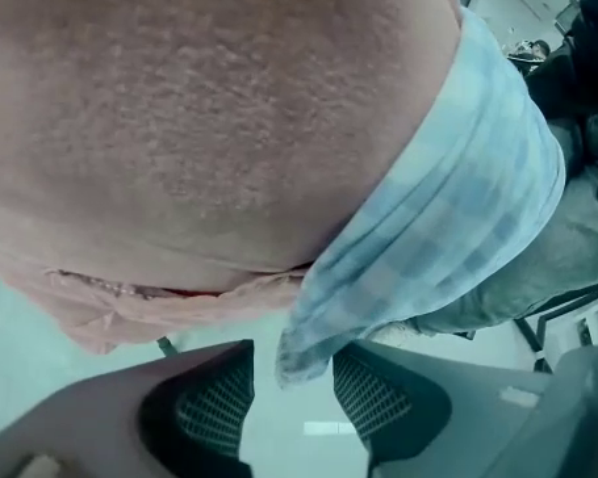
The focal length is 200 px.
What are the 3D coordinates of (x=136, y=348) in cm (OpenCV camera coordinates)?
(-44.9, 30.6, 40.9)

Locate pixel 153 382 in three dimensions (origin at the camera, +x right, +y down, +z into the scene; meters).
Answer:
(-0.042, 0.042, 0.042)

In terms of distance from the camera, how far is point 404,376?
54 millimetres

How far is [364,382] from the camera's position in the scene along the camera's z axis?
0.069 metres

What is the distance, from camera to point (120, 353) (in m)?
0.388

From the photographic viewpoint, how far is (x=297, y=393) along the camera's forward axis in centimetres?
44.9

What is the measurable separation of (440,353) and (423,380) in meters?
0.769

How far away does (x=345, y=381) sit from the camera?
0.283ft

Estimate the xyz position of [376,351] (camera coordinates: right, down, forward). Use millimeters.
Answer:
(33, 48, 76)

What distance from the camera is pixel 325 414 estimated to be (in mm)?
425

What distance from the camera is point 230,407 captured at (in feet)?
0.225

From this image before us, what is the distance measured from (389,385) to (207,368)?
2.50 inches

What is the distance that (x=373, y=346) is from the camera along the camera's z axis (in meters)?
0.082

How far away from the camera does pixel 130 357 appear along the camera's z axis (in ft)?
1.284
